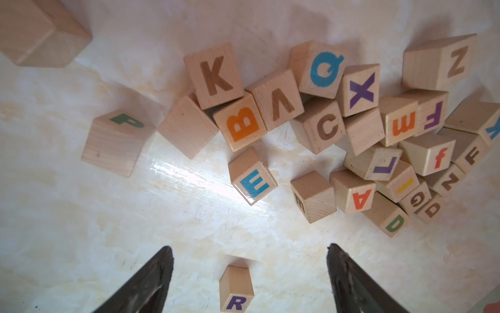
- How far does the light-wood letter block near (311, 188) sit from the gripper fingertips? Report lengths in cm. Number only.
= 9.2
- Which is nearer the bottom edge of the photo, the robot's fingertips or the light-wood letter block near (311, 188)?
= the robot's fingertips
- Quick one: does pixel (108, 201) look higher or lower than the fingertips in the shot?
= higher
